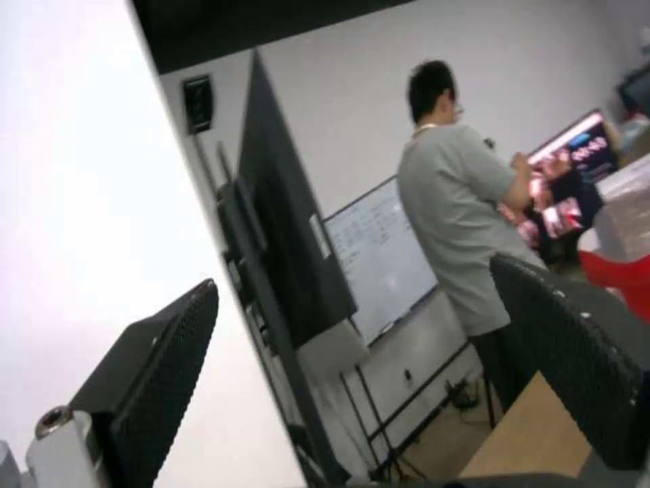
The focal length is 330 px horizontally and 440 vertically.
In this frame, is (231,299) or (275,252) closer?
(231,299)

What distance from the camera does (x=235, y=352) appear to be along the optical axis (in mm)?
733

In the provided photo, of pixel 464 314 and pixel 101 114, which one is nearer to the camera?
pixel 101 114

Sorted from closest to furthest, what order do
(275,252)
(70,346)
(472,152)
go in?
1. (70,346)
2. (275,252)
3. (472,152)

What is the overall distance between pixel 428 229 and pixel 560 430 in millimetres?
721

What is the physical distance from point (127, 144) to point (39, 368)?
389 mm

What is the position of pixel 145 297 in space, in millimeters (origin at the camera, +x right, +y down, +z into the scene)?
(-383, 85, 706)

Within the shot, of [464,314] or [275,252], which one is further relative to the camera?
[464,314]

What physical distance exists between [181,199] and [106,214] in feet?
0.506

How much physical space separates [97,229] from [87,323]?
151 millimetres

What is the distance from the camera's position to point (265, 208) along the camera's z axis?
2.882ft

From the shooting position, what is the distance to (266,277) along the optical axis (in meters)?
0.916

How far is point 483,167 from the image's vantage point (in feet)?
3.886

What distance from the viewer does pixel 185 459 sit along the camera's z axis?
649 millimetres

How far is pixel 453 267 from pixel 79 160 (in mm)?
1215

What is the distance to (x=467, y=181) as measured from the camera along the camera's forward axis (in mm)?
1223

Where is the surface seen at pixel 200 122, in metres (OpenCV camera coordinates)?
(-0.492, -0.366, 1.307)

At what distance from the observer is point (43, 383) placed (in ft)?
2.040

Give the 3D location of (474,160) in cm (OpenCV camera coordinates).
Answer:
(55.1, -23.2, 119.7)

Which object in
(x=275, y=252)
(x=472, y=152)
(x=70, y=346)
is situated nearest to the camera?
(x=70, y=346)

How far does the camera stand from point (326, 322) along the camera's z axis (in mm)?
790

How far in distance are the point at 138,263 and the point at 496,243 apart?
115.0 cm

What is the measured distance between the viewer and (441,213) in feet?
4.170
